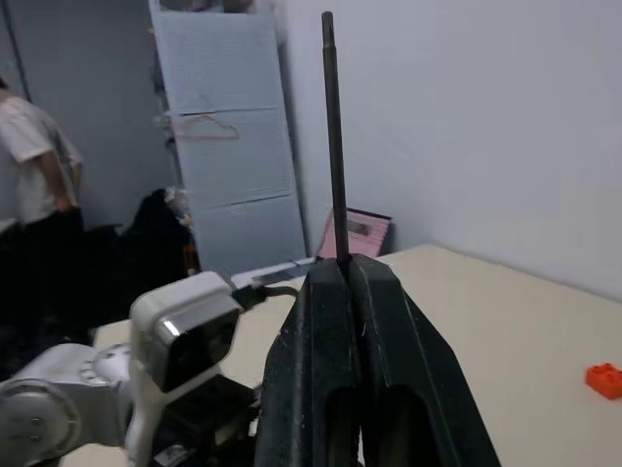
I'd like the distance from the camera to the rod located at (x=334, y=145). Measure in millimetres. 97 millimetres
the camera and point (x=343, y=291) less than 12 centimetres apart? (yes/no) yes
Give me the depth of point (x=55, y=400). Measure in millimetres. 238 millimetres
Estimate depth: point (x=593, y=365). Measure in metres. 0.440 metres
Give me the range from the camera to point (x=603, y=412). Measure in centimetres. 38.0 centimetres
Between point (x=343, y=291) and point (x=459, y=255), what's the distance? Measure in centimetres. 80.7 centimetres
